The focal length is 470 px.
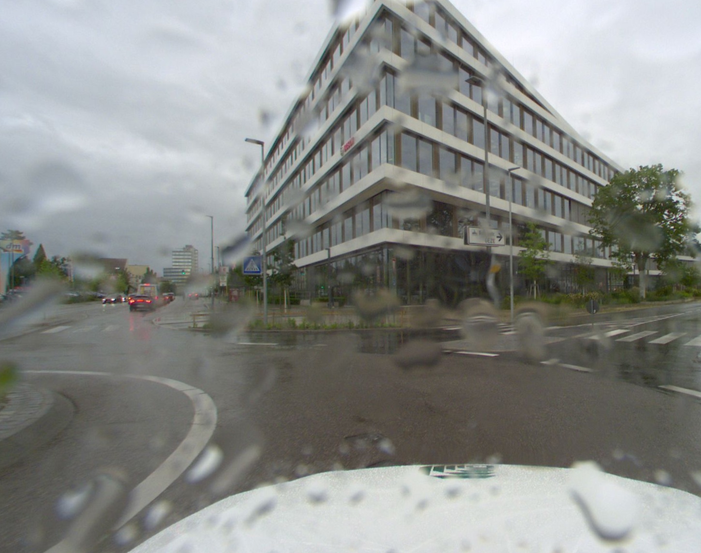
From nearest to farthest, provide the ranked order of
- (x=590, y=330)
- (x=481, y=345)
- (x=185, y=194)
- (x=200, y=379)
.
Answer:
(x=200, y=379), (x=481, y=345), (x=590, y=330), (x=185, y=194)

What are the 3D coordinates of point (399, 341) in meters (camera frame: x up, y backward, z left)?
(-2.76, -20.26, -2.25)

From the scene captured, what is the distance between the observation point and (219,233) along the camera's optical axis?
70.4 feet

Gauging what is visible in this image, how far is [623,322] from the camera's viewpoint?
766 inches

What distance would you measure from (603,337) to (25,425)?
1421 cm

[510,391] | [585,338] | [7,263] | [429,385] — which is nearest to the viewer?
[510,391]

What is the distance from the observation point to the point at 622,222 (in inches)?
1580

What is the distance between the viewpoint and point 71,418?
636 centimetres

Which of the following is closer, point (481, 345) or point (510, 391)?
point (510, 391)

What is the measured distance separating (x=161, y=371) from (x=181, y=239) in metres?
11.9

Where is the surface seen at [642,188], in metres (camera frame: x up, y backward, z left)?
(8.19, -38.94, -27.03)

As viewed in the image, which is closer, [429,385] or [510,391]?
[510,391]

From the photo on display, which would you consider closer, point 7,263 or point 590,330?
point 590,330

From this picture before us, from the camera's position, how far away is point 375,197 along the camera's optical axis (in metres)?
41.1

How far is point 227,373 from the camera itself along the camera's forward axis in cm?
2113

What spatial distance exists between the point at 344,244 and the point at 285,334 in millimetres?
25936

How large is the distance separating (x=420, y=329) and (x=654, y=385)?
1294 centimetres

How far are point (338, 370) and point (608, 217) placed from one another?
43.0 m

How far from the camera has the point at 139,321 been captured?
1787 inches

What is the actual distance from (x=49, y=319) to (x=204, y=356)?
1424 cm

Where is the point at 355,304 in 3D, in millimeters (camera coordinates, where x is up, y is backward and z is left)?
(-2688, -45301, -929)

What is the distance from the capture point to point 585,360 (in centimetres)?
910

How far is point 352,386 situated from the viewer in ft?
25.1
